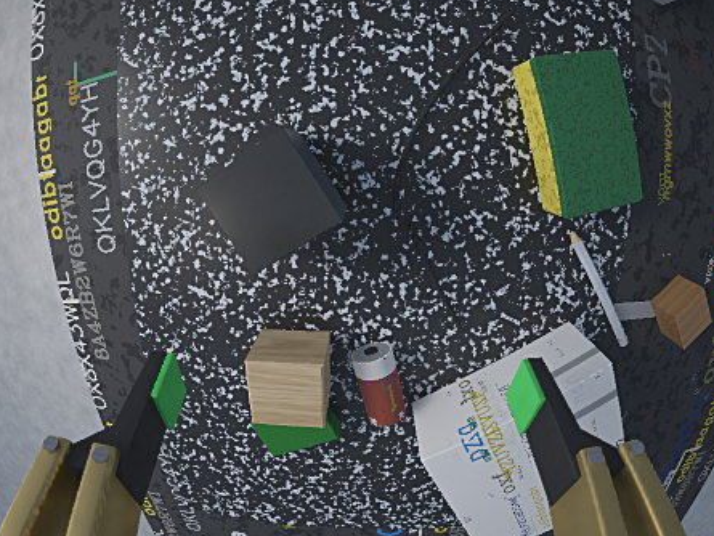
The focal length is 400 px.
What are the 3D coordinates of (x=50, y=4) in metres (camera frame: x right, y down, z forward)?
(-0.219, -0.200, 0.187)

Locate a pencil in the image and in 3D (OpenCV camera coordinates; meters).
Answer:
[599,288], at (0.163, 0.012, 0.236)

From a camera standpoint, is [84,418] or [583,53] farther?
[84,418]

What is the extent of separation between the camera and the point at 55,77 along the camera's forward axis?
205mm

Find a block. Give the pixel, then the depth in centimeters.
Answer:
(273, 199), 18.0 centimeters

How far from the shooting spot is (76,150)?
0.221 m

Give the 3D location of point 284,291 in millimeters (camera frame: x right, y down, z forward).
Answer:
(-45, 14, 247)

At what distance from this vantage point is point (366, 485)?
0.963 ft

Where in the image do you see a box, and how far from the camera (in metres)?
(490,442), 0.207 metres

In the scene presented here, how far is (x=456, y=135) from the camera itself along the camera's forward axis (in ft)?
0.719

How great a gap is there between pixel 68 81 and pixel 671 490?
68.7 centimetres

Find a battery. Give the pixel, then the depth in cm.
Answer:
[379,384], 23.5 cm

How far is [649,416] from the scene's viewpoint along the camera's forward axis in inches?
10.89

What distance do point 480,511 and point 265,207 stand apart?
231 millimetres

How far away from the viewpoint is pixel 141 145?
221 mm

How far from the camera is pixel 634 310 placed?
0.249 meters

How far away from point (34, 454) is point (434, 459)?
184.4 cm

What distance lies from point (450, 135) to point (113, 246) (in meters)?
0.230

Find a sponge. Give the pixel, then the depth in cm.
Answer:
[580,132], 18.5 cm

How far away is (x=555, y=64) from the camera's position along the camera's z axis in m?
0.175
